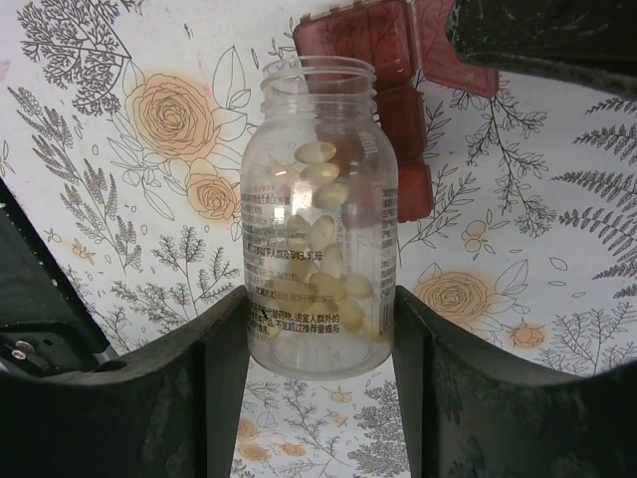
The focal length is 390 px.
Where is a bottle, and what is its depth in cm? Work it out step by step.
Location: (319, 168)
Opposite edges: (319, 56), (319, 378)
Size in pixels = 378 - 56 = 322 px
Physical size ≈ 9.2 cm
Distance from the camera = focal length × physical size / size in pixels = 390 × 9.2 / 322 = 11.1 cm
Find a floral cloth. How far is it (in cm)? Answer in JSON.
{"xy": [131, 115], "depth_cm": 17.8}
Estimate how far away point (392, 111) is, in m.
0.141
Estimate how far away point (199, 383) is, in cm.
8.4
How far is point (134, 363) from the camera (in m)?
0.075
